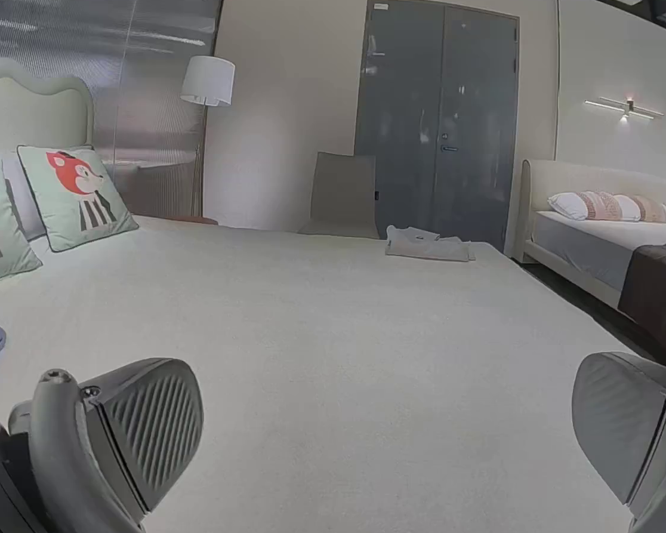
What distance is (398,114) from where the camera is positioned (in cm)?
263.9

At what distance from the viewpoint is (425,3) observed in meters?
2.290

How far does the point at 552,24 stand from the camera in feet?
7.147

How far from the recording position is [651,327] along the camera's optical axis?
110.8 centimetres

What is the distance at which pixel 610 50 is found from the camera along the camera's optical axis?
2123 millimetres

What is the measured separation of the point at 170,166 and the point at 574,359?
271.1cm

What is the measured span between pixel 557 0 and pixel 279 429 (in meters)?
3.896

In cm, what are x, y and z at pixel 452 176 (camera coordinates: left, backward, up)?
(-104.3, -276.3, 76.9)

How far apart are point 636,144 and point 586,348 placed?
3.512 meters

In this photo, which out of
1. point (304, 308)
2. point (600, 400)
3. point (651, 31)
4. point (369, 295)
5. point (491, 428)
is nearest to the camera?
point (600, 400)

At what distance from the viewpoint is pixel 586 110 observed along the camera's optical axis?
2.369 metres

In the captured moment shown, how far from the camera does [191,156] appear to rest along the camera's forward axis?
8.707 ft

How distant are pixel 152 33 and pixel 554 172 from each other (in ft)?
11.142

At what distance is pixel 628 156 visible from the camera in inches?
95.77

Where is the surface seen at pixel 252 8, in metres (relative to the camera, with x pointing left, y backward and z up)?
(0.849, -2.442, 2.271)

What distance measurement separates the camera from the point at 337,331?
2.090ft

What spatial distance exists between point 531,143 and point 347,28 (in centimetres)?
199.8

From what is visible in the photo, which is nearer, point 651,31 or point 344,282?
point 344,282

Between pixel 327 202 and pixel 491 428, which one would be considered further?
pixel 327 202

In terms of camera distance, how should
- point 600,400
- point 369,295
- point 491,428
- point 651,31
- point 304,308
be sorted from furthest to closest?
point 651,31 → point 369,295 → point 304,308 → point 491,428 → point 600,400

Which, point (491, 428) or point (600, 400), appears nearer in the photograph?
point (600, 400)

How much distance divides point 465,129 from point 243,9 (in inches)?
92.89

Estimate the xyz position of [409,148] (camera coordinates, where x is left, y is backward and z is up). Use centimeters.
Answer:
(-64.6, -272.0, 100.4)
